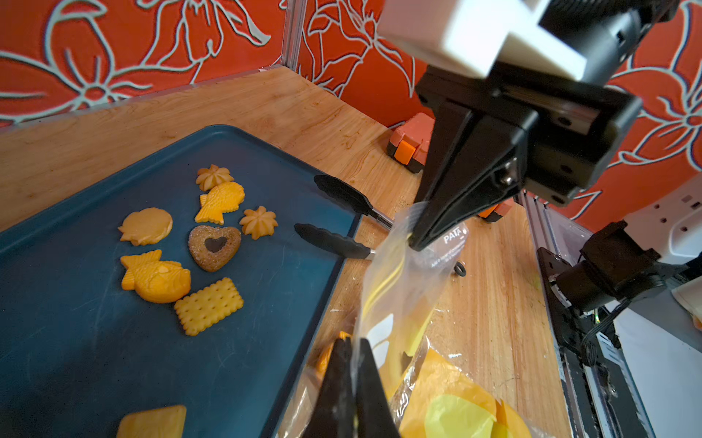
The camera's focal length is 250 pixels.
**Question:** How far should the hand move laterally to line up with the brown heart cookie in centimeters? Just the number. Positive means left.
**Answer:** 14.6

**Question:** To get the tool pointing straight at the dark blue tray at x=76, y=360, which way do I go and by how much in centimeters? Just the number. Positive means left and up.
**Answer:** [20.0, -8.1]

**Question:** What's the forward offset of the brown heart cookie from the fingertips along the tool axis in centimeters? Just the number.
**Answer:** 15.0

